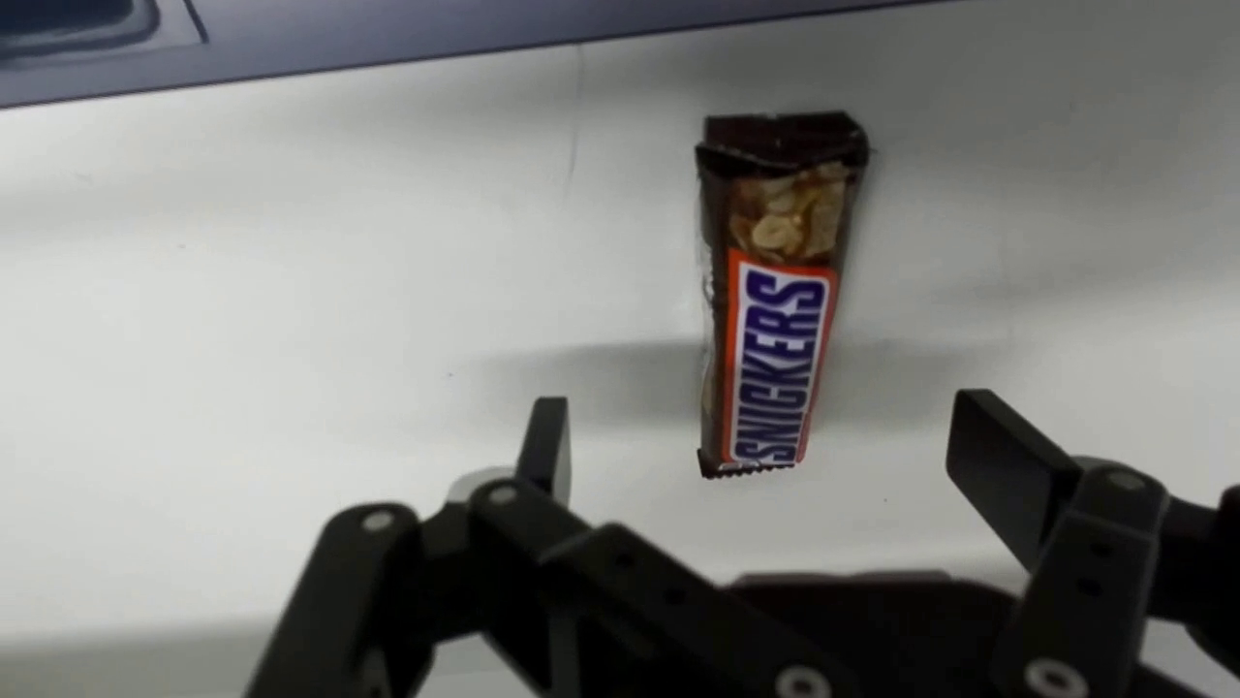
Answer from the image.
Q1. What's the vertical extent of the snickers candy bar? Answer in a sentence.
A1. It's 0.018 metres tall.

